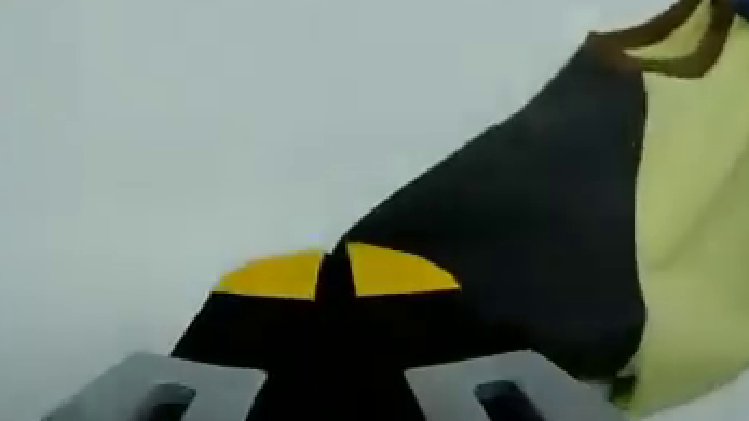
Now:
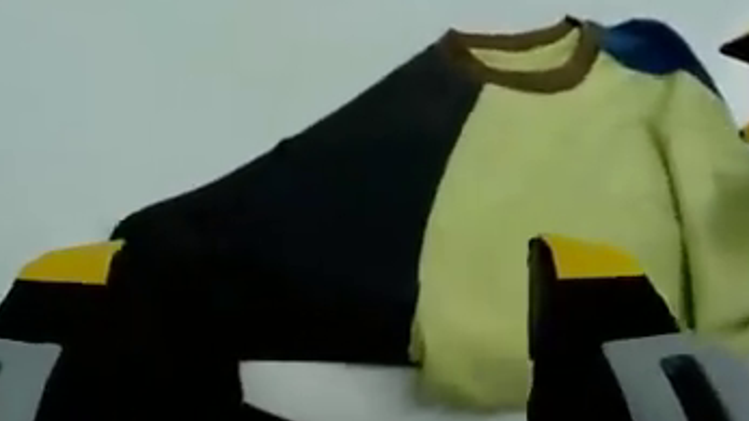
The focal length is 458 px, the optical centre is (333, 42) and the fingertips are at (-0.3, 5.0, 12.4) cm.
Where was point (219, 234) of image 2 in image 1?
[439, 240]
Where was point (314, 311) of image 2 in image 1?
[530, 329]
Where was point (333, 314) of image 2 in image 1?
[549, 329]
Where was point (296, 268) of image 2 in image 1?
[514, 285]
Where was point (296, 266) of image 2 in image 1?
[513, 283]
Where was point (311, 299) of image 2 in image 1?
[529, 316]
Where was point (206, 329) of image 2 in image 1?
[412, 346]
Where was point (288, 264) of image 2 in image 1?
[504, 282]
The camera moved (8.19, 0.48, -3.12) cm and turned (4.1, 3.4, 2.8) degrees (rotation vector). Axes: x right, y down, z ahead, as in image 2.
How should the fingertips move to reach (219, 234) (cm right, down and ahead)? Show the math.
Match in image 1: (439, 240)
Lens distortion: too large to triangulate
Estimated depth ≈ 19.0 cm
Right of the camera ≈ -5.2 cm
Down from the camera ≈ 8.7 cm
Offset = (right, down, depth) - fingertips = (-5.2, 8.7, 19.0) - (-0.3, 5.0, 12.4) = (-4.9, 3.7, 6.6) cm
Between the fingers? no
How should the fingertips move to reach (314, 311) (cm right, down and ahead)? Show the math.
Match in image 1: (530, 329)
Lens distortion: too large to triangulate
Estimated depth ≈ 17.4 cm
Right of the camera ≈ -0.9 cm
Down from the camera ≈ 11.7 cm
Offset = (right, down, depth) - fingertips = (-0.9, 11.7, 17.4) - (-0.3, 5.0, 12.4) = (-0.6, 6.7, 5.0) cm
Between the fingers? no
